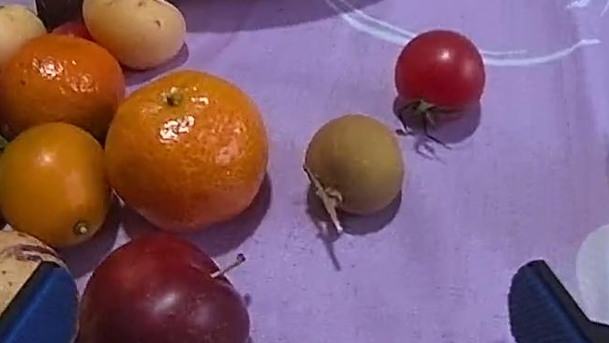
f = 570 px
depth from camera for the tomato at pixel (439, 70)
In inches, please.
approximately 7 inches

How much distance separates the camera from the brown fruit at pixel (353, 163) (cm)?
approximately 16 centimeters

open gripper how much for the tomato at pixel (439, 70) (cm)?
approximately 3 centimeters

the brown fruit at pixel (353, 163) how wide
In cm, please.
approximately 3 centimeters

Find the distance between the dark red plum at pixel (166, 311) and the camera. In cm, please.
approximately 12 centimeters

